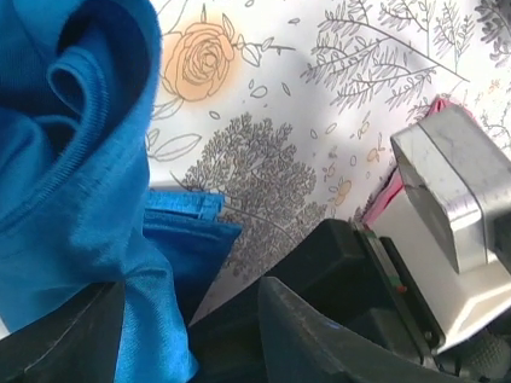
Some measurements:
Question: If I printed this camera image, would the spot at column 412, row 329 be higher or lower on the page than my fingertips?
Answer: lower

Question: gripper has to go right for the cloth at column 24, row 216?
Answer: no

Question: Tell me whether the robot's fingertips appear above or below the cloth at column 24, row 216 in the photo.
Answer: below

